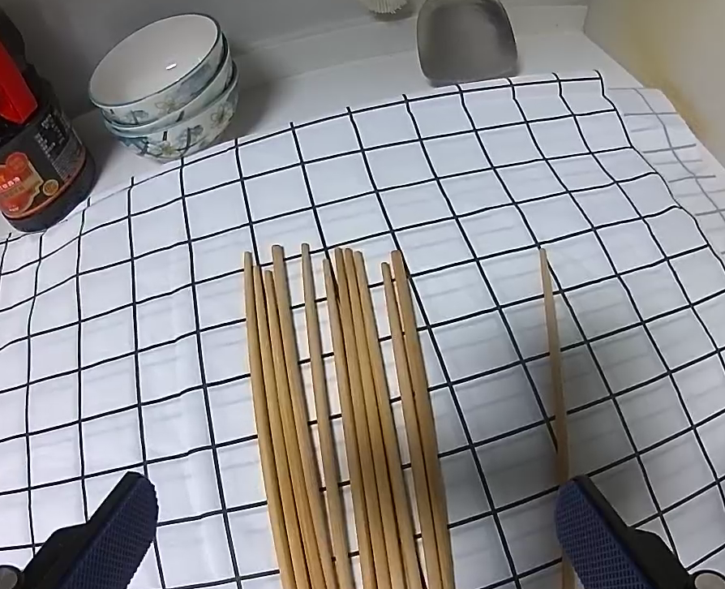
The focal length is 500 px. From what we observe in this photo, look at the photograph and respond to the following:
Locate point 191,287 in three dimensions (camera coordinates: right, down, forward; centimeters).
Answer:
(-11.7, -0.6, 32.9)

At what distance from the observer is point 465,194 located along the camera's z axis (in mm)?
359

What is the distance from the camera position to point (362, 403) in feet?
0.91

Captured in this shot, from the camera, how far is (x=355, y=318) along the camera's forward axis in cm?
30.6

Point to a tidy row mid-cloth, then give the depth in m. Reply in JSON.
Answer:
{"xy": [113, 298], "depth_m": 0.330}

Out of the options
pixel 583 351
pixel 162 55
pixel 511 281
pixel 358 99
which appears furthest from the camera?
pixel 358 99

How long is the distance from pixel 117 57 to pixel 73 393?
0.899 ft

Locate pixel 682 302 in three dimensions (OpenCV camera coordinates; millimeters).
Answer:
(225, 1, 299)

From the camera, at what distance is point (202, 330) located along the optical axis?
31.1cm

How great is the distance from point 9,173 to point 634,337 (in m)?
0.48

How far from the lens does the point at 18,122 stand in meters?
0.30

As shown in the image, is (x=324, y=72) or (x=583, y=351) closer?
(x=583, y=351)

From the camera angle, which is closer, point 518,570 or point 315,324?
point 518,570

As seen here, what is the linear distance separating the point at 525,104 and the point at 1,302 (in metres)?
0.47

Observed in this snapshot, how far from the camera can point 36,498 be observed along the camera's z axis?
25.3cm

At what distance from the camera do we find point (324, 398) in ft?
0.92

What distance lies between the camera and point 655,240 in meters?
0.32

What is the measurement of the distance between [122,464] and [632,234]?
15.09 inches
